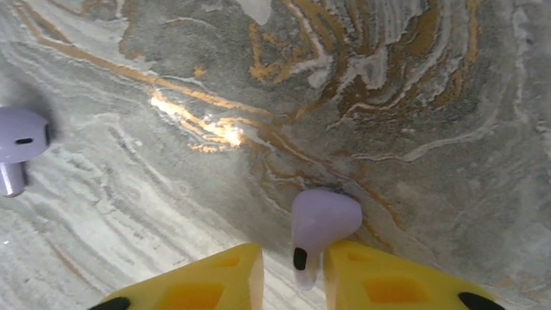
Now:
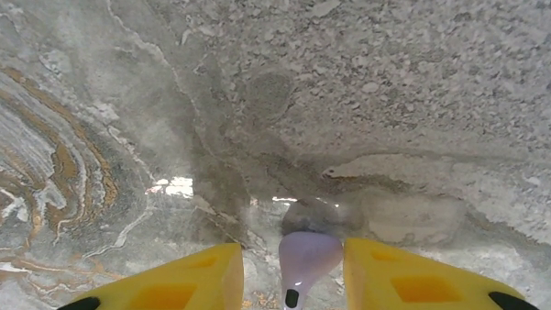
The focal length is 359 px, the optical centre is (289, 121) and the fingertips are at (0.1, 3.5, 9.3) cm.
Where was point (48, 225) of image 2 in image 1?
[338, 102]
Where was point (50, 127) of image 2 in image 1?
out of view
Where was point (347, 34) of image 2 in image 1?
out of view
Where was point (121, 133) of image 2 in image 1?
[527, 23]
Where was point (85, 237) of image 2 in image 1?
[374, 134]
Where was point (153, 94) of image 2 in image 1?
out of view
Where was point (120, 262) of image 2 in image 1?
[392, 179]
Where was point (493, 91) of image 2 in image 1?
out of view
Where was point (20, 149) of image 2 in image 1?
out of view
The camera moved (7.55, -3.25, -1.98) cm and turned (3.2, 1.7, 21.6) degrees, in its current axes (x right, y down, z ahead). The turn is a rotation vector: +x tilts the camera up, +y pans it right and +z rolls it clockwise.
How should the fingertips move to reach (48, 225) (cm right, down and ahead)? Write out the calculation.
Match in image 1: (338, 102)
Lens distortion: small
With the camera's turn undone = (338, 102) rotated by (-3.2, -1.7, -21.6) degrees = (321, 107)
Shift in x = 321 - 48 = 273 px
Pixels from centre = 321 - 289 = 32 px
Depth = (focal length · move right - pixels from centre · move ahead) / shift = (359 · 7.55 - 32 · (-1.98)) / 273 = (2710.45 - (-63.36)) / 273 = 2773.81 / 273 = 10.2 cm
Right of the camera = (x - centre x) · depth / focal length = (48 - 289) · 10.2 / 359 = -6.8 cm
Down from the camera = (y - centre y) · depth / focal length = (225 - 121) · 10.2 / 359 = 3.0 cm
From the fingertips = (right, down, depth) - fingertips = (-6.8, 3.0, 10.2) - (0.1, 3.5, 9.3) = (-6.9, -0.5, 0.9) cm
Would the fingertips close on that exact spot? no
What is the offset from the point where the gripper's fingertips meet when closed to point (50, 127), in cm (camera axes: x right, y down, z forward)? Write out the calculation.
Match in image 1: out of view, so can't triangulate
Estimated depth ≈ 8.9 cm
Right of the camera = (x - centre x) · depth / focal length = (50 - 289) · 8.9 / 359 = -5.9 cm
Down from the camera = (y - centre y) · depth / focal length = (127 - 121) · 8.9 / 359 = 0.1 cm
From the fingertips = (right, down, depth) - fingertips = (-5.9, 0.1, 8.9) - (0.1, 3.5, 9.3) = (-6.0, -3.4, -0.4) cm
Would the fingertips close on that exact spot? no
